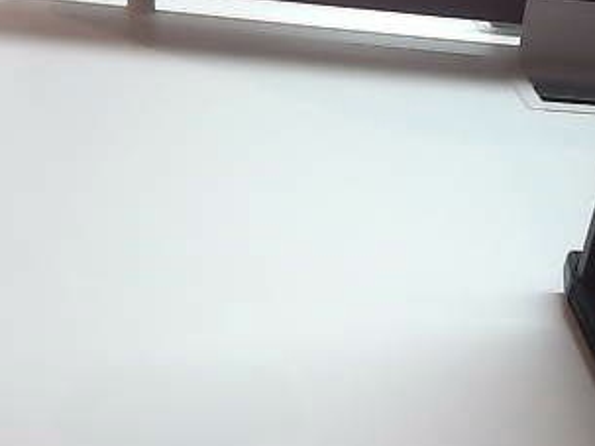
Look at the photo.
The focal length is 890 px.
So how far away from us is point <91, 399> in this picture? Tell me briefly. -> Depth: 338 mm.
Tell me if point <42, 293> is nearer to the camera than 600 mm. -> yes
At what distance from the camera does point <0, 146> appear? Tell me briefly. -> Roughly 525 mm from the viewpoint.
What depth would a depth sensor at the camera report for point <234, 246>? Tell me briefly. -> Close to 446 mm.
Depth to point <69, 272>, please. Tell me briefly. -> The depth is 415 mm.
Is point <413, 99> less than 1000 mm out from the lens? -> yes
